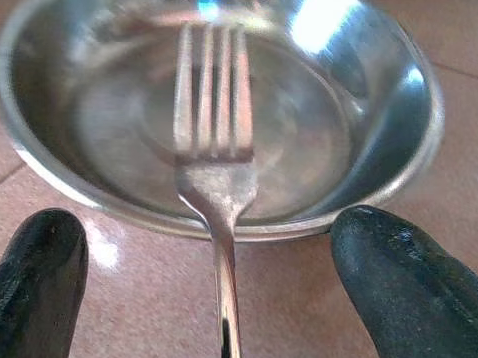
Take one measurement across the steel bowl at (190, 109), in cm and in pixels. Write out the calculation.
True size ≈ 15.5 cm
Edges: (1, 109), (442, 109)
Apparent size = 442 − 1 = 441 px
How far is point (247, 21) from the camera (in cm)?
19.6
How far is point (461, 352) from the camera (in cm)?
6.1
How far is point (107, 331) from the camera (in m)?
0.13
